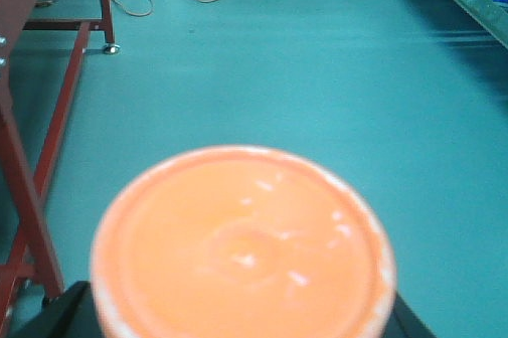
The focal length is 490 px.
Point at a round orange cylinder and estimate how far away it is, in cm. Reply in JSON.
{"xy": [244, 264], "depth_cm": 8.6}
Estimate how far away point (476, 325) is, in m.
1.280
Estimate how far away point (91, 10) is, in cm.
252.0
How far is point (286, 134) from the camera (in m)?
1.834
